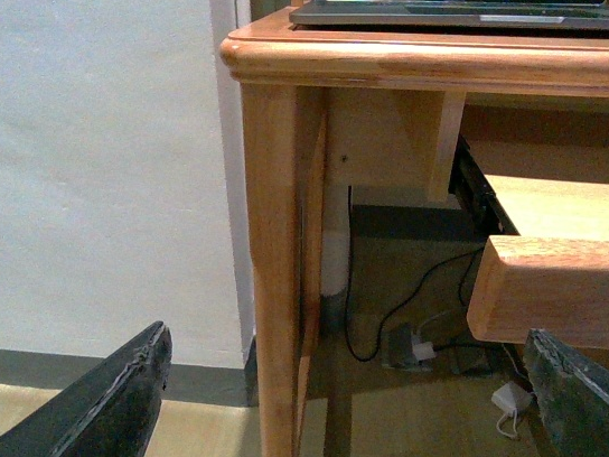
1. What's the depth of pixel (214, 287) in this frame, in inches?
approximately 29.4 inches
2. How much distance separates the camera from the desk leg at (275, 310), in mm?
approximately 392 millimeters
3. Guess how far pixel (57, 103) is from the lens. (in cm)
approximately 61.3 centimeters
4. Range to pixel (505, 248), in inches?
approximately 7.4 inches
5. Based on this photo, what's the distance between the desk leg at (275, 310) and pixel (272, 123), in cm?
approximately 16.8 centimeters
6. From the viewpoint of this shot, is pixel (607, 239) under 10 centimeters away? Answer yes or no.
no
